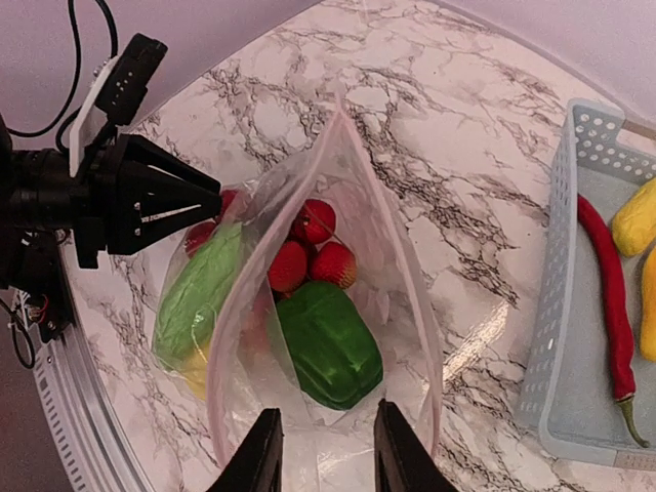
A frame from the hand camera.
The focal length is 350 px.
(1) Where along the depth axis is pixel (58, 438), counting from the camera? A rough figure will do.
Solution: Depth: 31 centimetres.
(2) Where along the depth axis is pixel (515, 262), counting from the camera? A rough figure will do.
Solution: Depth: 29 centimetres.
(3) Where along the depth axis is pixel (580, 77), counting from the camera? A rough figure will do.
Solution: Depth: 36 centimetres.
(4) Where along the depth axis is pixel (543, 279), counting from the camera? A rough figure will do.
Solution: Depth: 27 centimetres.
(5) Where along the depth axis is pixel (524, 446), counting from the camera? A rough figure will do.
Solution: Depth: 22 centimetres.
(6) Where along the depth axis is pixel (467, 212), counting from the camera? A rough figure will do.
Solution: Depth: 32 centimetres.
